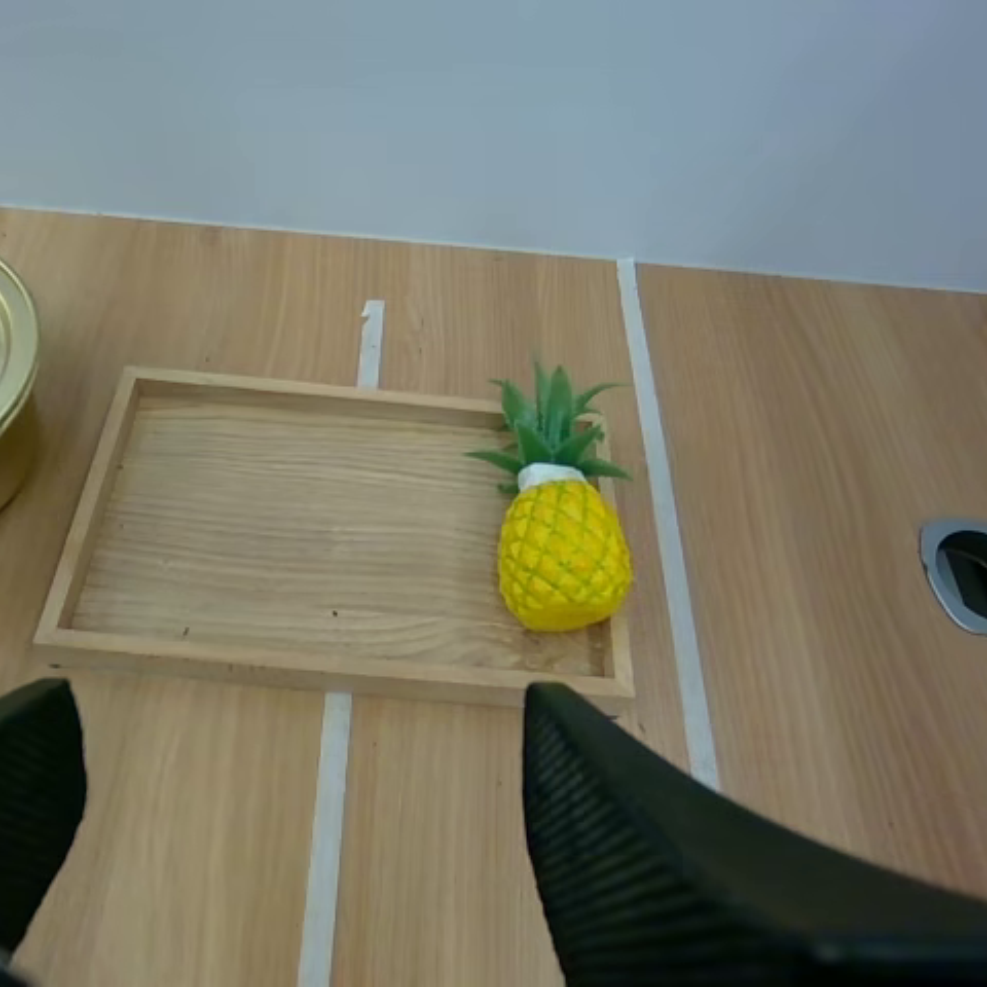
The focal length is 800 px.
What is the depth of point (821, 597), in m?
0.404
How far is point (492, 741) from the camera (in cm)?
35.4
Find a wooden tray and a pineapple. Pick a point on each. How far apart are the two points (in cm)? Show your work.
Wooden tray: at (278, 533), depth ≈ 39.5 cm
Pineapple: at (566, 570), depth ≈ 33.2 cm
Gap across the image ≈ 12.9 cm
Depth gap = 39.5 - 33.2 = 6.3 cm
Total distance = √(gap across the image² + depth gap²) = √(12.9² + 6.3²) = 14.4 cm
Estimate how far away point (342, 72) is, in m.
0.437
